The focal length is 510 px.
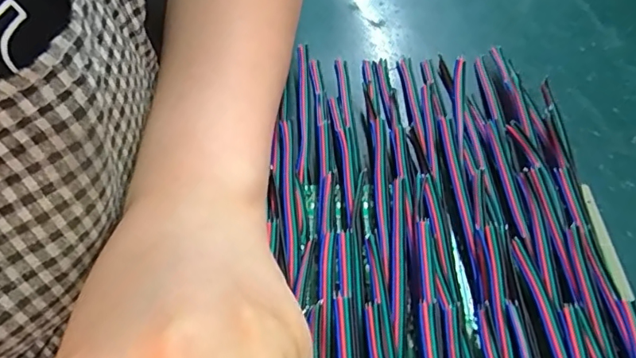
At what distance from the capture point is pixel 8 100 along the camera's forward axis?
0.124 meters

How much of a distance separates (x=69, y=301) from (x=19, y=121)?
6.4cm

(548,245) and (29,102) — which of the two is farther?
(548,245)

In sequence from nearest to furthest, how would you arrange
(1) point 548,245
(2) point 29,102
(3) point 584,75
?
1. (2) point 29,102
2. (1) point 548,245
3. (3) point 584,75

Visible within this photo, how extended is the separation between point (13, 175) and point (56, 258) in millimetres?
28

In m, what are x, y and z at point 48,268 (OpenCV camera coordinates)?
(-0.079, 0.026, 0.152)

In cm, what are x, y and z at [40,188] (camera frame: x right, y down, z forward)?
(-7.6, 0.2, 14.2)

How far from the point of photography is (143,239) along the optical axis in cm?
15.6

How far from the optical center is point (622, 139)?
25.3cm

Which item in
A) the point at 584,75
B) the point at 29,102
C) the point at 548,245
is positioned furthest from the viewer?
the point at 584,75

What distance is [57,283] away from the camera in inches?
6.14

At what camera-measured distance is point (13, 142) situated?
13.2cm

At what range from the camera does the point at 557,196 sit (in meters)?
0.211

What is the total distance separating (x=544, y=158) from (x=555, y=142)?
0.035ft

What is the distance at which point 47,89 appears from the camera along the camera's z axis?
0.129 m

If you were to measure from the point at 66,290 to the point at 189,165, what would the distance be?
0.055 meters

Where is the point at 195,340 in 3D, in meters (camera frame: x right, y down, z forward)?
(-0.027, 0.036, 0.115)

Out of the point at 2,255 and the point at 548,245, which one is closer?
the point at 2,255

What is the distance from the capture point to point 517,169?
8.91 inches

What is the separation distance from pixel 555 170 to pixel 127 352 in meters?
0.187

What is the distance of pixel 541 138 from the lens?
23.5 centimetres

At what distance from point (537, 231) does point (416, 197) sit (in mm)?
51
